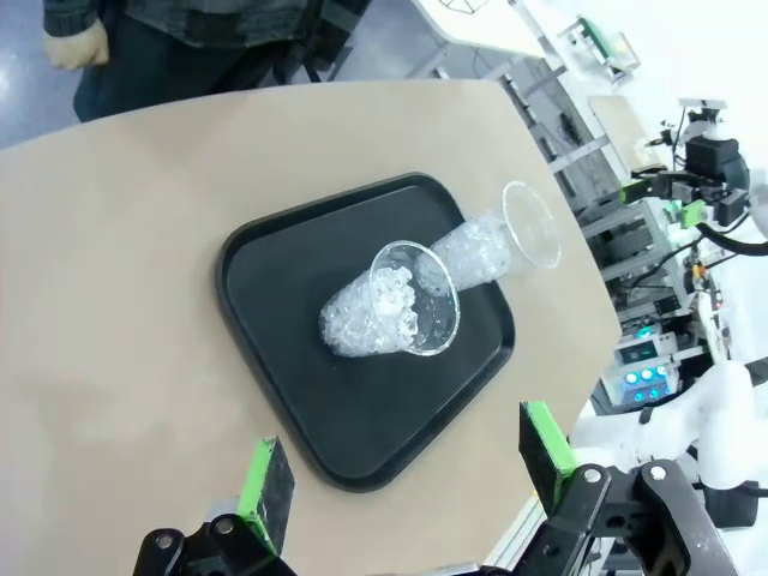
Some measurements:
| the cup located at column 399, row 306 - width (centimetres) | 11.1 |
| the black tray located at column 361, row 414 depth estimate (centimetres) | 39.8 |
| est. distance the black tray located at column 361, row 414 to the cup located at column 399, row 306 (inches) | 4.6 |
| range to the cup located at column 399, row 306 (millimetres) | 350 |
